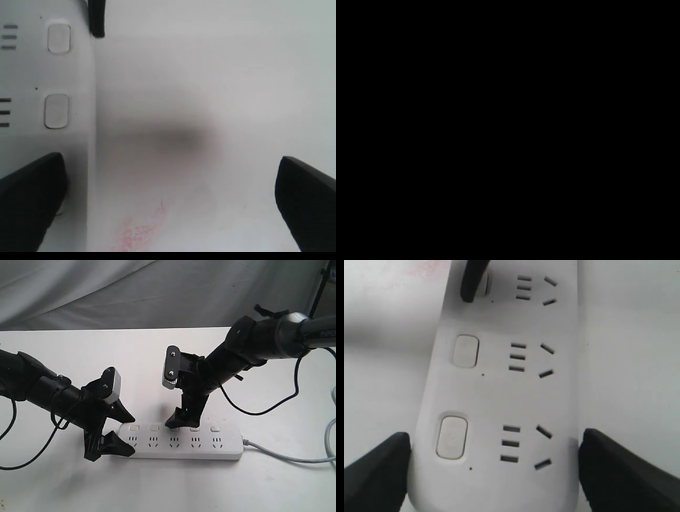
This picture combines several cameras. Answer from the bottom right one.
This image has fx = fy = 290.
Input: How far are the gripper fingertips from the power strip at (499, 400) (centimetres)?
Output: Distance from the claw tips to the power strip at (499, 400) is estimated at 2.6 cm.
